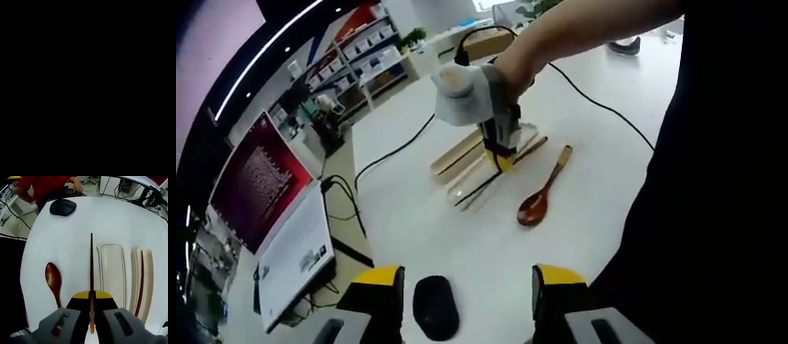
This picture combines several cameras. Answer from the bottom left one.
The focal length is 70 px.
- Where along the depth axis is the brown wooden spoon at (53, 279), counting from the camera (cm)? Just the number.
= 14.1
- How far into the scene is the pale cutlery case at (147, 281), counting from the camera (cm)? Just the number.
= 12.1
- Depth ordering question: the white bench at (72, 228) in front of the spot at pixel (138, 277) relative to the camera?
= Nope.
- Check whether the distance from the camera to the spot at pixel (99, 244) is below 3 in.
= Nope.
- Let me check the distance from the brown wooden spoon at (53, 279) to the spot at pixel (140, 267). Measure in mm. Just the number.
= 194
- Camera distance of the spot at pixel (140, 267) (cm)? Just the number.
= 13.6
